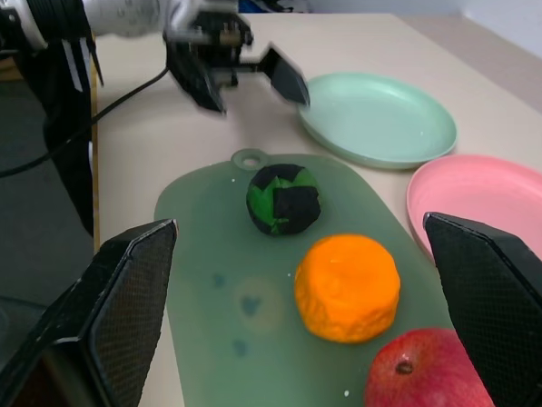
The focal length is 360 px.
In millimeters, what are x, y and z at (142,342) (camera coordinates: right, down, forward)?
(-27, 29, 74)

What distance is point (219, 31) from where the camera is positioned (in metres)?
0.30

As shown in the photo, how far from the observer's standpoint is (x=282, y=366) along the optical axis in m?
0.23

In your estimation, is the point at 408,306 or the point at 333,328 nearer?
the point at 333,328

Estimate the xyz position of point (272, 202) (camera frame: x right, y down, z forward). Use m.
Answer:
(0.001, -0.001, 0.272)

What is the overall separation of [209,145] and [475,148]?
31.5 centimetres

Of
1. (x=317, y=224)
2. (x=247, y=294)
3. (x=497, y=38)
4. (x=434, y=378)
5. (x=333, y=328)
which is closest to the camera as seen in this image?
(x=434, y=378)

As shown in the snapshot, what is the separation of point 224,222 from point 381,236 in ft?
0.45

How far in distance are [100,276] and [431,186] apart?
35.7 centimetres

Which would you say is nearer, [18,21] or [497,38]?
[18,21]

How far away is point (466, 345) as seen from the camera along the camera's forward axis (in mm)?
82

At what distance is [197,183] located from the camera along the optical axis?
1.110ft

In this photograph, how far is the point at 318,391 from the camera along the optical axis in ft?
0.73

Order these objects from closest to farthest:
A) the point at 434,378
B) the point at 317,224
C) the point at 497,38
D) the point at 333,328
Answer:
the point at 434,378 < the point at 333,328 < the point at 317,224 < the point at 497,38

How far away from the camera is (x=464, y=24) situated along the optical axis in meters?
0.76

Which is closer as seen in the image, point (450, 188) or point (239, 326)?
point (239, 326)

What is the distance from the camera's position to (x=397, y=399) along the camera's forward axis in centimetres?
17.1

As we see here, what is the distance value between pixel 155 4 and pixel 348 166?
233 mm

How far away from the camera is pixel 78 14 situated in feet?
0.95

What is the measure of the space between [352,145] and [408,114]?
116mm

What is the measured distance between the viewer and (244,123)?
1.368ft

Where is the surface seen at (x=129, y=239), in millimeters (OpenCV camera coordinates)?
(-30, 8, 76)

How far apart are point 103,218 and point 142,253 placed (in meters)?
0.26
